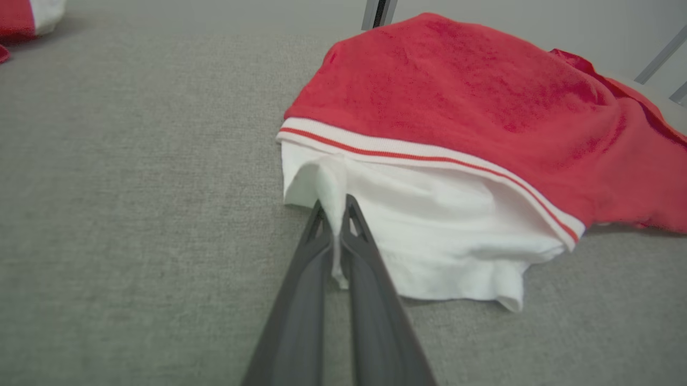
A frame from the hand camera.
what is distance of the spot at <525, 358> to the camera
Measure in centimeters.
The depth is 10.3 cm.
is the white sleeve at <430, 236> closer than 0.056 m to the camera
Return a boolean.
false
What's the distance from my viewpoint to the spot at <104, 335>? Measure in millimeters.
The spot at <104, 335> sits about 84 mm away.
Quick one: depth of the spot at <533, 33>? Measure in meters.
Its depth is about 0.703 m.
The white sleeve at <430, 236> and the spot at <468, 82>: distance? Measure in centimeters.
12.3 cm or so.
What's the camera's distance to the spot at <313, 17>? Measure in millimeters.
Estimated at 590 mm.
